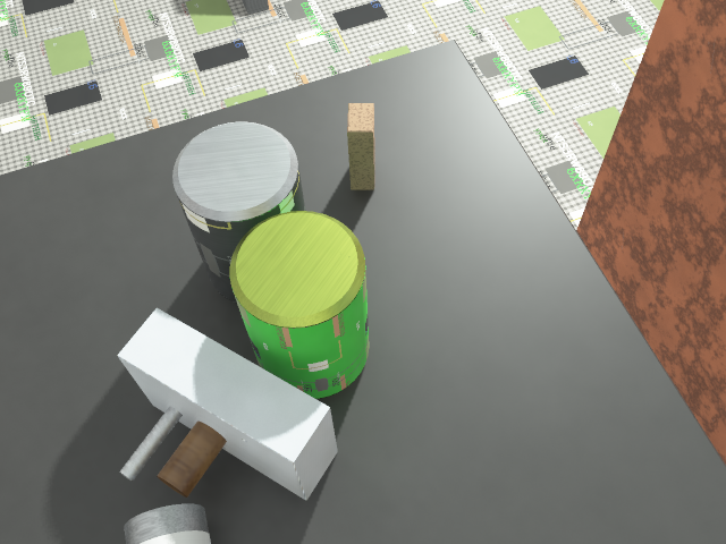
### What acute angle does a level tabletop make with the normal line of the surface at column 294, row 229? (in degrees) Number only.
90

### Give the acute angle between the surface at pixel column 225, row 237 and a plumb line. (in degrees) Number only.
0

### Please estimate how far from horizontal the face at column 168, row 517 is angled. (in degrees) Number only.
16

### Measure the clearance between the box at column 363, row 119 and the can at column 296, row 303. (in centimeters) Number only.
9.5

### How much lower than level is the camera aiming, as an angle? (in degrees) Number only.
59

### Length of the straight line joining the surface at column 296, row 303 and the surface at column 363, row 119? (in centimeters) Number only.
17.4

